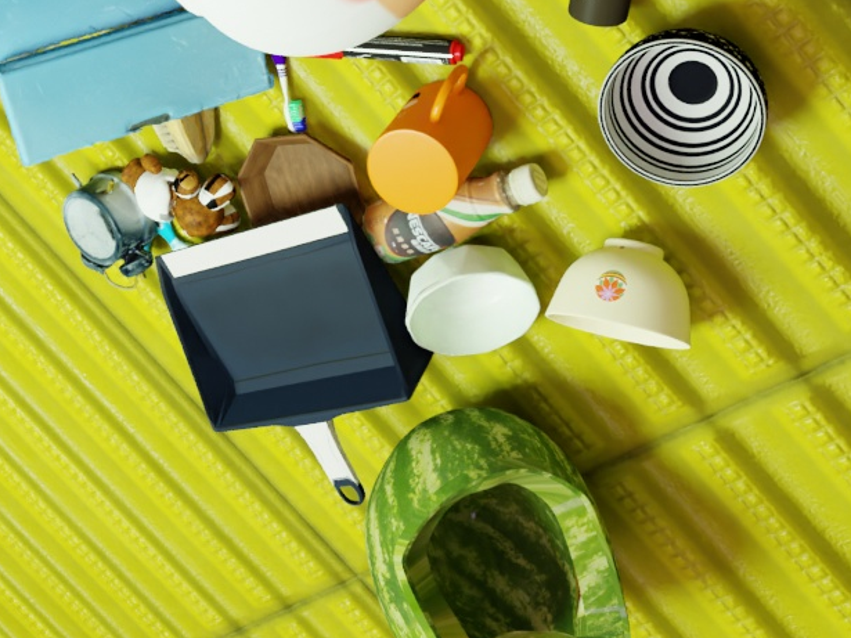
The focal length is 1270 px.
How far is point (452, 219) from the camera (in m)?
1.065
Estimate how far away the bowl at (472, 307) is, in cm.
111.8
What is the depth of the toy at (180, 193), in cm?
121.1
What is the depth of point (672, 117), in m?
0.923
